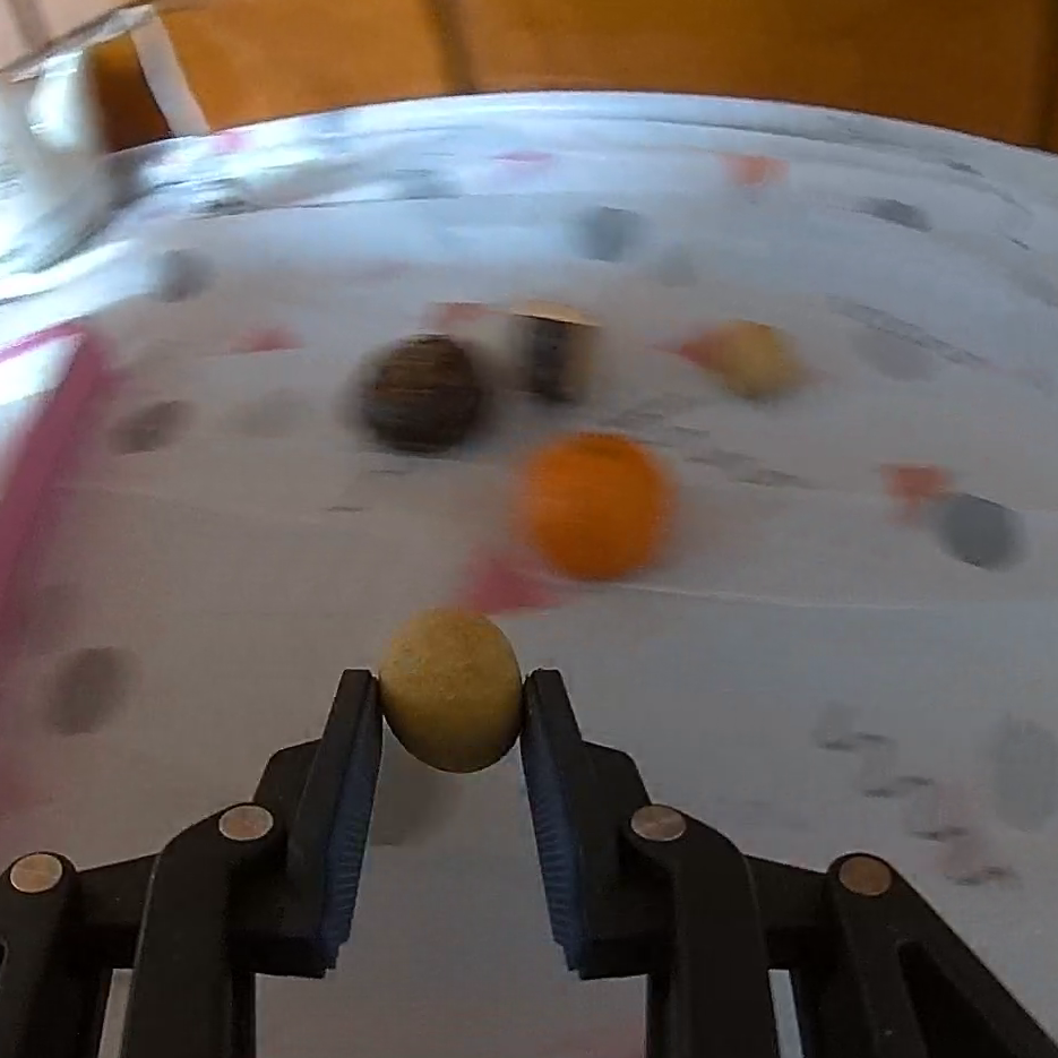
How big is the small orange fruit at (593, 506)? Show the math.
Actual size ≈ 4.0 cm
Endpoints: (518, 506), (672, 506)
Apparent size = 672 − 518 = 154 px
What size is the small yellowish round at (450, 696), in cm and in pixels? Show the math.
Actual size ≈ 2.7 cm
Endpoints: (450, 609), (450, 771)
Apparent size = 771 − 609 = 162 px
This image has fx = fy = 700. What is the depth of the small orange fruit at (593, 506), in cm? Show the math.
Distance from the camera = focal length × actual size ÷ apparent size = 700 × 4.0 ÷ 154 = 18.2 cm
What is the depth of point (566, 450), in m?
0.18
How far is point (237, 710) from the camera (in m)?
0.18
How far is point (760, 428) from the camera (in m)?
0.21
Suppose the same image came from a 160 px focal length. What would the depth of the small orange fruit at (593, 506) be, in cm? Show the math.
Distance from the camera = focal length × actual size ÷ apparent size = 160 × 4.0 ÷ 154 = 4.2 cm
